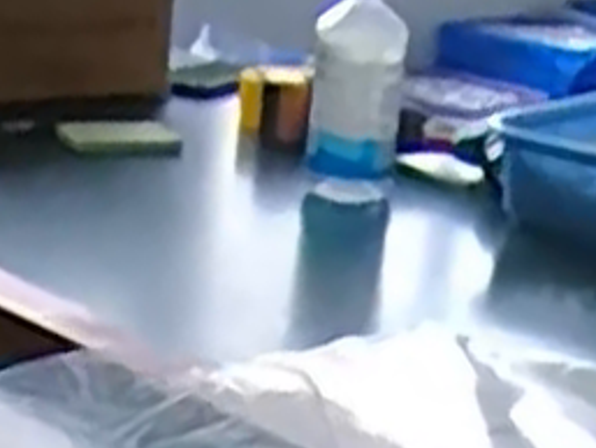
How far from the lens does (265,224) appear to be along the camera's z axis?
132.2 centimetres

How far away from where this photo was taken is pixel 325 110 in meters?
1.201

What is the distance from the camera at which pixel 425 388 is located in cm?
92.4

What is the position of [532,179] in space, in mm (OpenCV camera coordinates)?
(166, -32, 1202)

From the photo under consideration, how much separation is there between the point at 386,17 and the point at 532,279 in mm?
212

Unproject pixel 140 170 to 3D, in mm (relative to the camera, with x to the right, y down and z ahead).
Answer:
(-129, -44, 1337)

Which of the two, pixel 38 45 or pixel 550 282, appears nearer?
pixel 550 282

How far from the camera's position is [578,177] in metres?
1.189

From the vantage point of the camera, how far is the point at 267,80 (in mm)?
1380

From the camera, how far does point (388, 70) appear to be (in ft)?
3.911

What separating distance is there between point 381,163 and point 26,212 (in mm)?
284

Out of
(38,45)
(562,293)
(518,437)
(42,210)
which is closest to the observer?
(518,437)

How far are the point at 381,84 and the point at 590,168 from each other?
0.524 feet

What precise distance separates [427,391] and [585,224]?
0.950 ft

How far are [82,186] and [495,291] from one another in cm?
34.1

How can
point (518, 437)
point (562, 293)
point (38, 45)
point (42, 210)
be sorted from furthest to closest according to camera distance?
point (38, 45) > point (42, 210) > point (562, 293) > point (518, 437)

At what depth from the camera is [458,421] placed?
921 millimetres

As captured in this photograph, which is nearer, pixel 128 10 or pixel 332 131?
pixel 332 131

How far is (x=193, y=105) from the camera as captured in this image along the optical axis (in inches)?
60.28

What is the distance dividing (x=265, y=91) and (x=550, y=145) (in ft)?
0.836

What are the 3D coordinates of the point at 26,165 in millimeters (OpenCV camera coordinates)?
(-219, -47, 1310)

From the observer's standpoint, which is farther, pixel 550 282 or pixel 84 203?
pixel 84 203

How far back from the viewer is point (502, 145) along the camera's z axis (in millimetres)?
1251
